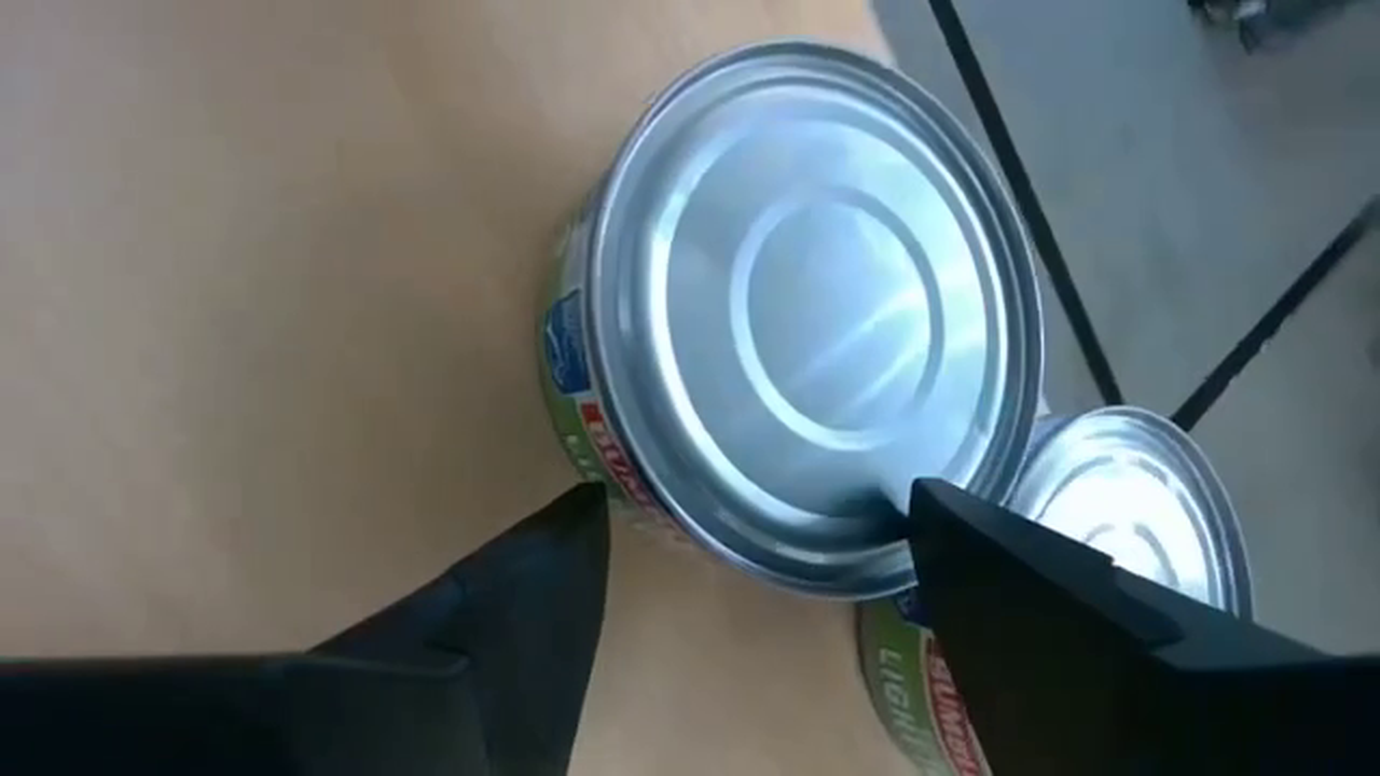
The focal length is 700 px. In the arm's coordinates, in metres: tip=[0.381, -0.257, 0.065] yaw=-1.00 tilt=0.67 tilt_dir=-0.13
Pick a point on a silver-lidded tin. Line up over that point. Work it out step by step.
Silver-lidded tin: pixel (816, 320)
Spot straight below the gripper: (767, 509)
Gap right in the image ~ 0.003 m
Gap up in the image ~ 0.028 m
Image right, in the arm's axes = (cos(yaw), sin(yaw)) = (cos(-1.00), sin(-1.00)) = (0.540, -0.841)
Image up, in the arm's axes = (-sin(yaw), cos(yaw)) = (0.841, 0.540)
Move = gap right * image right + gap up * image up = 0.003 * (0.540, -0.841) + 0.028 * (0.841, 0.540) = (0.025, 0.013) m
Goal = tip + move = (0.381, -0.257) + (0.025, 0.013) = (0.406, -0.244) m
Distance to move = sqrt(0.025**2 + 0.013**2) = 0.028 m
Lined up already (within 0.02 m)? 0.028 >= 0.02, so no
